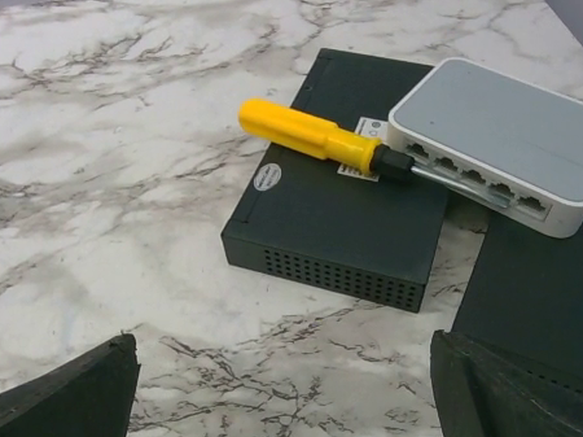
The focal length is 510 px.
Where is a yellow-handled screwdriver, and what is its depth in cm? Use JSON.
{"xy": [308, 131], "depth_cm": 25.9}
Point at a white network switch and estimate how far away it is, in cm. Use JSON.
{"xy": [513, 141], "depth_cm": 23.8}
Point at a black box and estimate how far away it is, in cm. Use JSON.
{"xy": [334, 213], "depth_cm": 24.8}
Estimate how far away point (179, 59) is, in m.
0.369
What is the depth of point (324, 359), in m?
0.233
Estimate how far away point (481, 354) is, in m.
0.123
